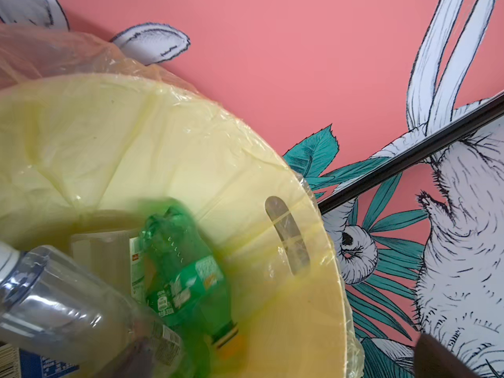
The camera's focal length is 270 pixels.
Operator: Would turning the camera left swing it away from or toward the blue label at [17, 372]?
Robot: Toward.
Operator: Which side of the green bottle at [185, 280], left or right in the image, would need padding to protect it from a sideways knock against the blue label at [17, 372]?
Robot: Left.
